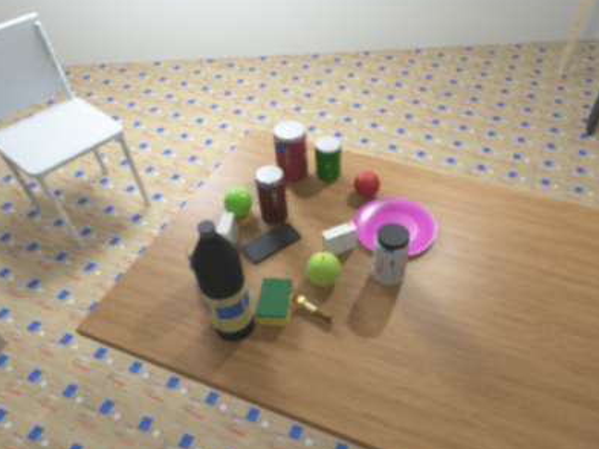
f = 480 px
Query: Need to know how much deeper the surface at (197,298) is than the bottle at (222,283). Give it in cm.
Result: 23
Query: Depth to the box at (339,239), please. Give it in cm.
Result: 115
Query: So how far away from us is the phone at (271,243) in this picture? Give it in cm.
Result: 121
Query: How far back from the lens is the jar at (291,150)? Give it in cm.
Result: 130
